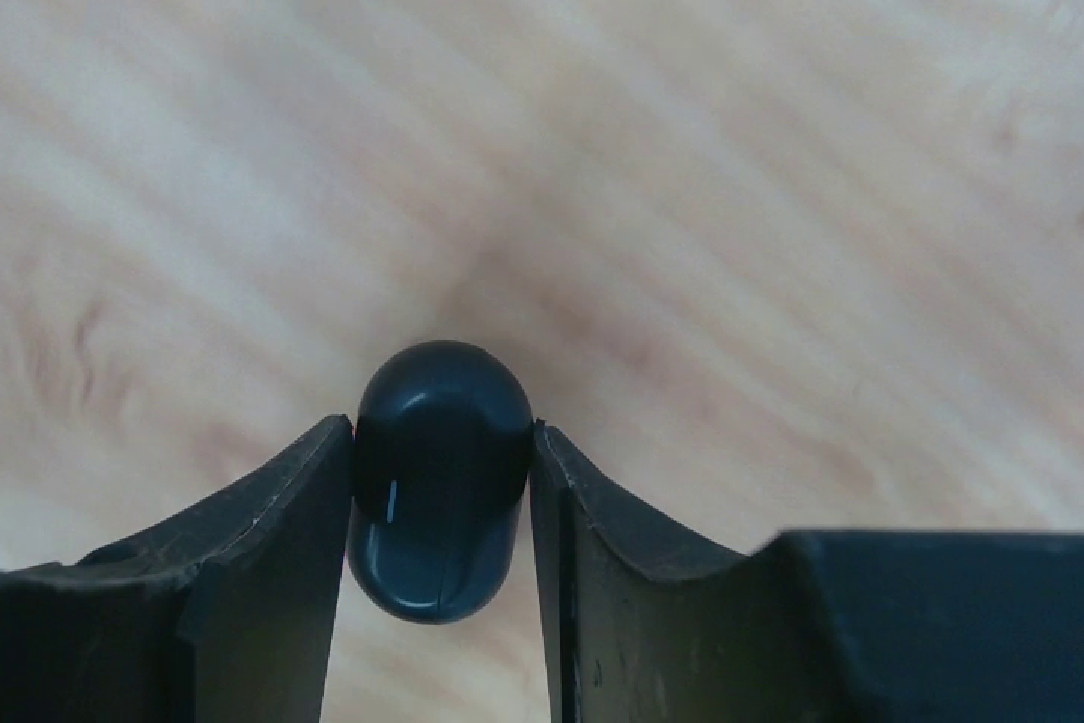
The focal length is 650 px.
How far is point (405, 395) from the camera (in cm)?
13.2
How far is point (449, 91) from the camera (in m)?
0.141
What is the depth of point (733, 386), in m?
0.161
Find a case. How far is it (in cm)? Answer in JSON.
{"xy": [441, 503], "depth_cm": 13.5}
